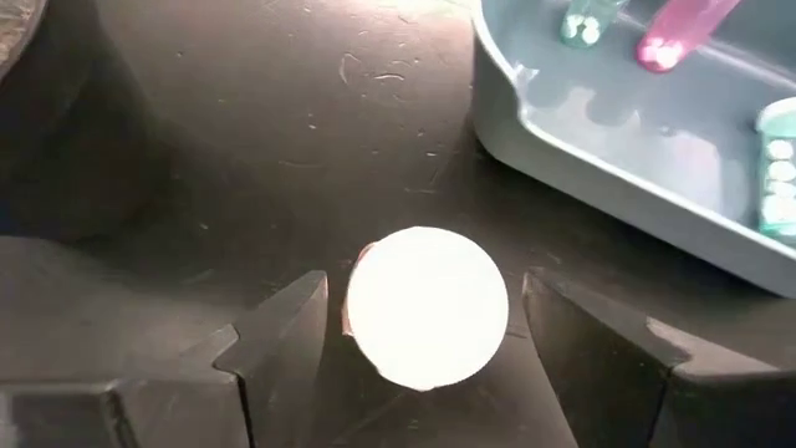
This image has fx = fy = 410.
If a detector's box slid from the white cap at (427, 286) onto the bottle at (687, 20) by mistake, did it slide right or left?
right
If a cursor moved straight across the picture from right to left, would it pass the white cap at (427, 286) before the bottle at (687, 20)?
no
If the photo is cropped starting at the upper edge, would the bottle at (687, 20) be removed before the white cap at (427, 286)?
yes
